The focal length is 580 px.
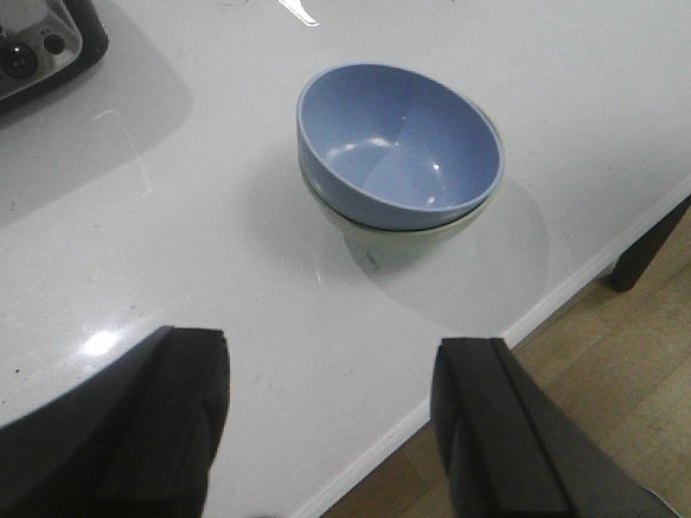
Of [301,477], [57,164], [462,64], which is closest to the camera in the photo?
[301,477]

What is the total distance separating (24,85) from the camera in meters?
0.452

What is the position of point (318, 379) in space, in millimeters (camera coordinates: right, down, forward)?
(-17, 74, 360)

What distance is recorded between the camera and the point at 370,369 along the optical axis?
0.363 metres

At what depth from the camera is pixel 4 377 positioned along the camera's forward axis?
0.366m

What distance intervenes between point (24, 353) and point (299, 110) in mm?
233

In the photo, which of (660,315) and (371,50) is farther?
(660,315)

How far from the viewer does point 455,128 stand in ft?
1.333

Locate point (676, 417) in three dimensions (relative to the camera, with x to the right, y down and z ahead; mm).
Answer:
(623, 299, 1124)

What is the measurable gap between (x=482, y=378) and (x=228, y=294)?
30.8 cm

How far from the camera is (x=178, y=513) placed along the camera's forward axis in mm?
80

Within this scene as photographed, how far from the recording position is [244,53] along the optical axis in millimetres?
510

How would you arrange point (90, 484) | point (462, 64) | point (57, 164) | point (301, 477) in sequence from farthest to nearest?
point (462, 64) > point (57, 164) > point (301, 477) > point (90, 484)

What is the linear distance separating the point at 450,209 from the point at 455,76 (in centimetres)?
20.8

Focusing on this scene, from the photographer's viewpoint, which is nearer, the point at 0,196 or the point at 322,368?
the point at 322,368

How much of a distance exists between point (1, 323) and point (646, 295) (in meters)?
1.228

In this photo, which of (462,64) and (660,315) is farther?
(660,315)

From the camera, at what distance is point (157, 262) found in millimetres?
405

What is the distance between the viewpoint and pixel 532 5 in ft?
1.741

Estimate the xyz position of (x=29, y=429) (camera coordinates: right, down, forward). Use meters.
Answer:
(-0.042, 0.023, 0.078)

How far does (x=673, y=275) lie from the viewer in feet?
4.181

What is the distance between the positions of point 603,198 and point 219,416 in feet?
1.261

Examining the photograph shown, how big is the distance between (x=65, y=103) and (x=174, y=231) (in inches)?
6.75
